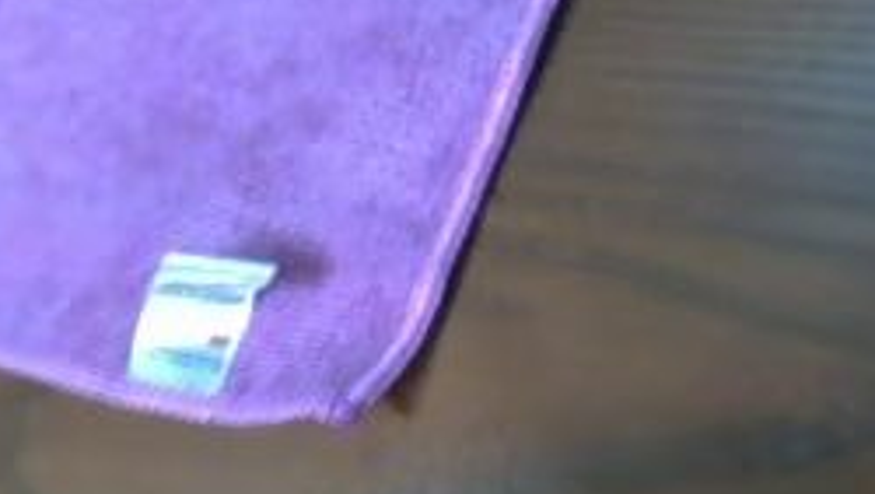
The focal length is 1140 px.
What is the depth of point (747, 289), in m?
0.192
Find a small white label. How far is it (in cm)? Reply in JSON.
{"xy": [204, 289], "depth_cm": 22.3}
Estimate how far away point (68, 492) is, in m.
0.233
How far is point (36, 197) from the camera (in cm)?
25.1
